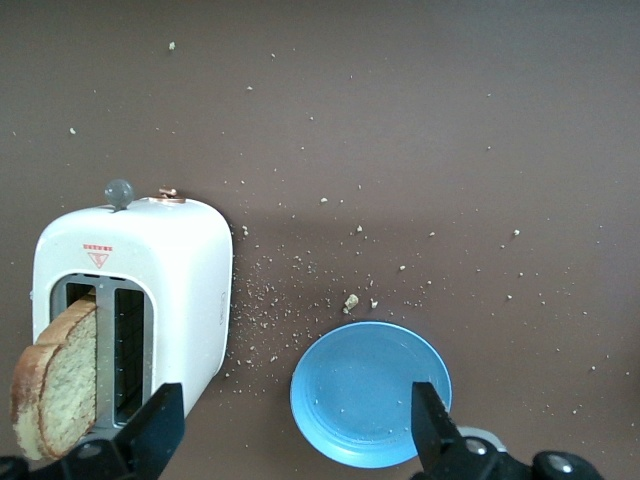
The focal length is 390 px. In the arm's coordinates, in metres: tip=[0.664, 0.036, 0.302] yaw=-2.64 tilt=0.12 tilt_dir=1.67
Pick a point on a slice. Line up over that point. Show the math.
Slice: at (54, 374)
Where the gripper would land: (326, 244)
Error right in the image ≈ -0.188 m
Error up in the image ≈ -0.049 m
Image right, in the arm's axes = (cos(yaw), sin(yaw)) = (cos(-2.64), sin(-2.64)) = (-0.877, -0.481)
Image up, in the arm's axes = (-sin(yaw), cos(yaw)) = (0.481, -0.877)
Move = error right × image right + error up × image up = -0.188 × (-0.877, -0.481) + (-0.049) × (0.481, -0.877) = (0.141, 0.133) m
Target = tip + move = (0.664, 0.036) + (0.141, 0.133) = (0.805, 0.169) m
Distance to move = √(0.141² + 0.133²) = 0.194 m
Lined up to begin with (within 0.02 m)? 0.194 ≥ 0.02, so no
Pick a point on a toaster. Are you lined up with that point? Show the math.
Toaster: at (154, 255)
Where the gripper would land: (326, 244)
Error right in the image ≈ -0.131 m
Error up in the image ≈ 0.026 m (as if seen from straight overhead; perspective puts the point's pixel below the landing spot)
Image right, in the arm's axes = (cos(yaw), sin(yaw)) = (cos(-2.64), sin(-2.64)) = (-0.877, -0.481)
Image up, in the arm's axes = (-sin(yaw), cos(yaw)) = (0.481, -0.877)
Move = error right × image right + error up × image up = -0.131 × (-0.877, -0.481) + 0.026 × (0.481, -0.877) = (0.127, 0.040) m
Target = tip + move = (0.664, 0.036) + (0.127, 0.040) = (0.791, 0.076) m
Distance to move = √(0.127² + 0.040²) = 0.133 m
Lined up (within 0.02 m)? 0.133 ≥ 0.02, so no
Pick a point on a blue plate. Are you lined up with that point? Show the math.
Blue plate: at (354, 377)
Where the gripper would land: (326, 244)
Error right in the image ≈ 0.033 m
Error up in the image ≈ -0.170 m
Image right, in the arm's axes = (cos(yaw), sin(yaw)) = (cos(-2.64), sin(-2.64)) = (-0.877, -0.481)
Image up, in the arm's axes = (-sin(yaw), cos(yaw)) = (0.481, -0.877)
Move = error right × image right + error up × image up = 0.033 × (-0.877, -0.481) + (-0.170) × (0.481, -0.877) = (-0.111, 0.133) m
Target = tip + move = (0.664, 0.036) + (-0.111, 0.133) = (0.553, 0.169) m
Distance to move = √((-0.111)² + 0.133²) = 0.173 m
Lined up (within 0.02 m)? 0.173 ≥ 0.02, so no
